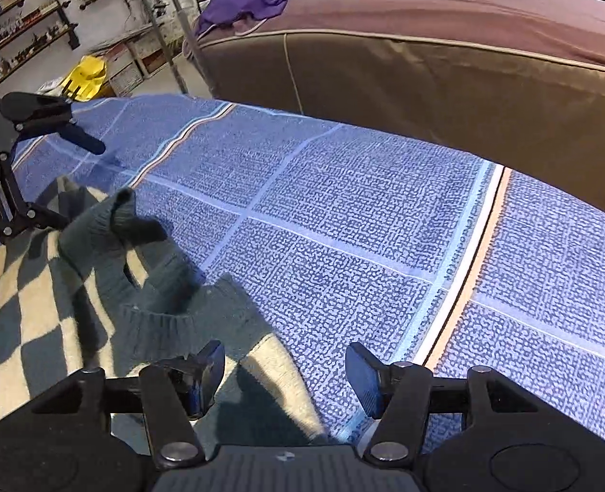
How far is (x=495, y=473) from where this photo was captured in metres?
0.046

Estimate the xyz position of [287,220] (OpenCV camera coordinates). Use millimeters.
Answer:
(-10, -17, 242)

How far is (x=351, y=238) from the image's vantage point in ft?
0.718

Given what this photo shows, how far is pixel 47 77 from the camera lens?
2.017m

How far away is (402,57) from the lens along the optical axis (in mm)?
482

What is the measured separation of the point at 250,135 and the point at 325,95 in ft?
1.062

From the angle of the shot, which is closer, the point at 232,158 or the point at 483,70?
the point at 232,158

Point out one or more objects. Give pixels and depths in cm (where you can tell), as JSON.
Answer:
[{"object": "sweater", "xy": [23, 311]}, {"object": "blanket", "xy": [383, 234], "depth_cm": 21.5}]

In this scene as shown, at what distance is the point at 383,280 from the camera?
0.194m

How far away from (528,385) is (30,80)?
3.015 m

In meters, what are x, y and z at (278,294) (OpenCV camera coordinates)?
(-0.014, 0.027, 0.206)

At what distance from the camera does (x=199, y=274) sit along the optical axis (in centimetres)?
22.8

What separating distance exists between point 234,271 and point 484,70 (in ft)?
1.478

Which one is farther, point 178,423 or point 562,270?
point 562,270

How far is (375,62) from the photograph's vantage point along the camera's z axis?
1.657ft

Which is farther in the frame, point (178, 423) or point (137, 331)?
point (137, 331)

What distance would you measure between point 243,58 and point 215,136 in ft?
1.226

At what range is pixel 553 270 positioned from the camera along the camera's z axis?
0.542 ft
